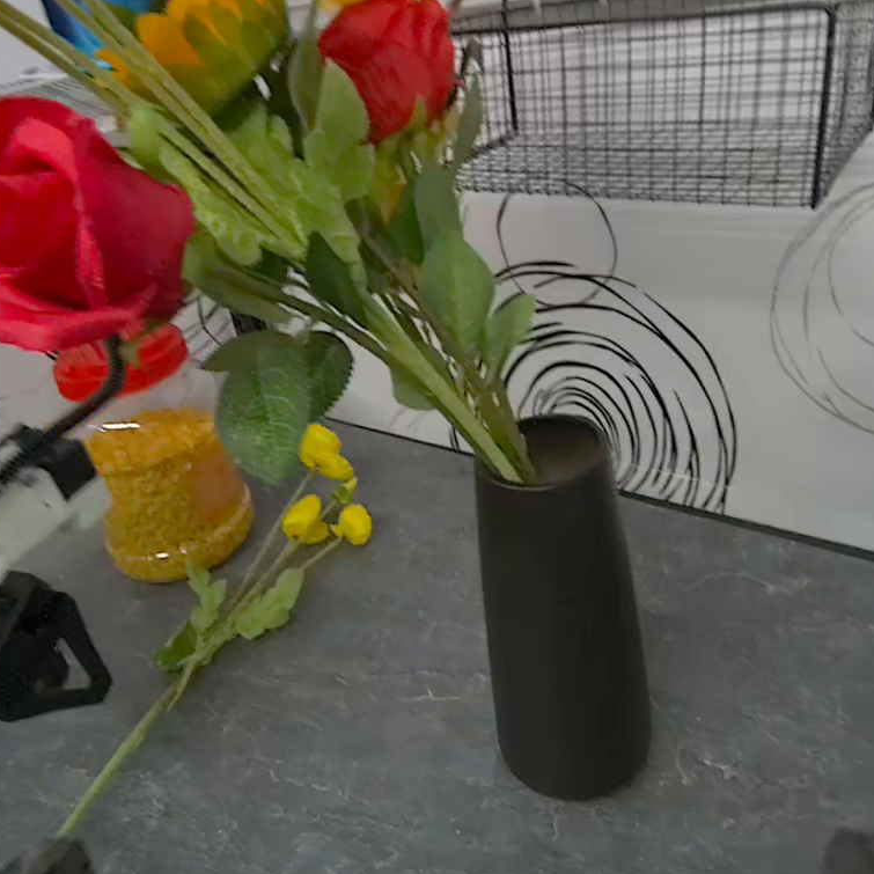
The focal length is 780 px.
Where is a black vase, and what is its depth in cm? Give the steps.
Position in the image: (571, 702)
Opposite edges: (537, 417), (582, 799)
Size in the image = √((582 - 537)² + (799 - 417)²) = 385 px
Physical size ≈ 21.4 cm
Depth = focal length · physical size / size in the image = 780 · 21.4 / 385 = 43.4 cm
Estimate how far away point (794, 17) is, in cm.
50.0
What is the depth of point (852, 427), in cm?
61.9
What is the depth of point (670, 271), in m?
0.656
